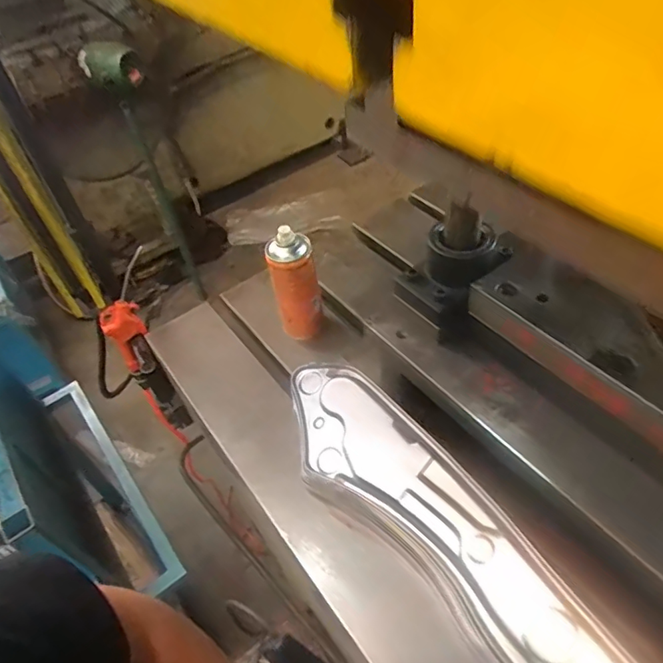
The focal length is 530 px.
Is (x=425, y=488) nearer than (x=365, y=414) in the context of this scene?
Yes

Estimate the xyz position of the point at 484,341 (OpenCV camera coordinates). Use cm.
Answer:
(16.1, 1.0, 55.5)

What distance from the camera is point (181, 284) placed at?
244.4cm

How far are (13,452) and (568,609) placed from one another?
1.13 meters

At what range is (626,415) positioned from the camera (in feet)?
1.48

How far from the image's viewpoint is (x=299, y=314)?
0.79m

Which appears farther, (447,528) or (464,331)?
(464,331)

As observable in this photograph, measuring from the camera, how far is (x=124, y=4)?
155.6cm

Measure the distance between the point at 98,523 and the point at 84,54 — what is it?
1.42 metres

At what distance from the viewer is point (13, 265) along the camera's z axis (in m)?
2.08

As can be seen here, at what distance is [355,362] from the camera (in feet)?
2.42

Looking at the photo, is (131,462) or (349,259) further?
(131,462)

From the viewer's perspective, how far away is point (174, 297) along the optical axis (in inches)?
96.58

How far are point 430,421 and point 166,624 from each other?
357mm

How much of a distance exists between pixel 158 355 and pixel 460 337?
497 mm

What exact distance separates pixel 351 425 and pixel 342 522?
12.9cm

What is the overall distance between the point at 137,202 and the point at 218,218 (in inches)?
16.37

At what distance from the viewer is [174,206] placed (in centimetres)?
269.9

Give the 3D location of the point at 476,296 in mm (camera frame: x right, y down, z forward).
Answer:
(150, -36, 547)

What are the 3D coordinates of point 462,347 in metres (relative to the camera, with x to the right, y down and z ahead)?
(0.142, 0.017, 0.573)

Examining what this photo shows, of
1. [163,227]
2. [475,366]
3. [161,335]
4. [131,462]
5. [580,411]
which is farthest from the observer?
[163,227]

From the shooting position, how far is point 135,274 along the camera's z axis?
2328 mm

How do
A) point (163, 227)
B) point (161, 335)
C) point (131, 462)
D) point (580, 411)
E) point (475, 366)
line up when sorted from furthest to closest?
point (163, 227)
point (131, 462)
point (161, 335)
point (475, 366)
point (580, 411)
